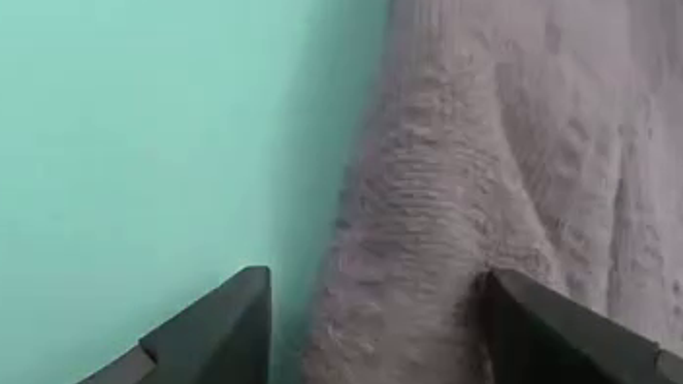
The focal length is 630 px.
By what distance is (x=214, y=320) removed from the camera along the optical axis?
0.267 feet

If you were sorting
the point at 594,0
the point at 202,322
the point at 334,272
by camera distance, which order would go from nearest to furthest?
the point at 202,322
the point at 334,272
the point at 594,0

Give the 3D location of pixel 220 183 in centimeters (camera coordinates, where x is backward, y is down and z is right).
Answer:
(-12.5, -0.2, -2.4)

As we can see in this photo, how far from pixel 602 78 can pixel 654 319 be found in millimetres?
56

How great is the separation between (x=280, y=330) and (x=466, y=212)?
0.041m

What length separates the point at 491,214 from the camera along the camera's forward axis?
0.118m

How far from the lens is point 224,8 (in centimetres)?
14.5

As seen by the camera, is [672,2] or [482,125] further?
[672,2]

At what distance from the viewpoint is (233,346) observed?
77 mm

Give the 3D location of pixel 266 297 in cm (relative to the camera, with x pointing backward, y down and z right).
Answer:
(-9.7, 1.6, -1.2)

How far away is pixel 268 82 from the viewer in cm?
14.2

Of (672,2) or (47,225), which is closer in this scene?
(47,225)

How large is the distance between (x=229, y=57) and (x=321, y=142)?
0.028 metres

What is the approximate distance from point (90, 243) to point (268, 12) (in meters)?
0.072

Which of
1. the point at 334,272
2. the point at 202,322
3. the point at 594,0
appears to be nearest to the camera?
the point at 202,322

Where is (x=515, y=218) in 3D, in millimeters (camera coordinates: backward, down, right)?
(-121, 5, 33)

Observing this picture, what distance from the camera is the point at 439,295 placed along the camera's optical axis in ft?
0.360

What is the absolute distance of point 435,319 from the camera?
108mm

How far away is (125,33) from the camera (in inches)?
5.14

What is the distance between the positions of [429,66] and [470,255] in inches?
1.50

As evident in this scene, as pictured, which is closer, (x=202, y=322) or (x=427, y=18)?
(x=202, y=322)

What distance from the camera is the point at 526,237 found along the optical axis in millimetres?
120
